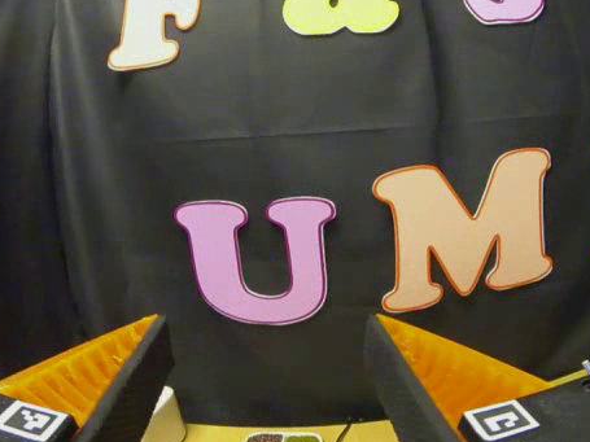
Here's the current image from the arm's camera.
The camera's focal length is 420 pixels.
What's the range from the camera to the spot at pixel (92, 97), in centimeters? I'd estimate 79.5 centimeters.
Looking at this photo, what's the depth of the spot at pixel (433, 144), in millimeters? I'd say 710 millimeters.
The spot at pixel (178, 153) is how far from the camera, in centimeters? 77.3 centimeters or so.
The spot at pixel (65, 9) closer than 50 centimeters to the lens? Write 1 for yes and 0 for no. 0
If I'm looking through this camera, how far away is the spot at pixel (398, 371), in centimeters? Close to 12.2 centimeters.
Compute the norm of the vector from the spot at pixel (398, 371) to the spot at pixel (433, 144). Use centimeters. Roughly 66.0 centimeters in a straight line.
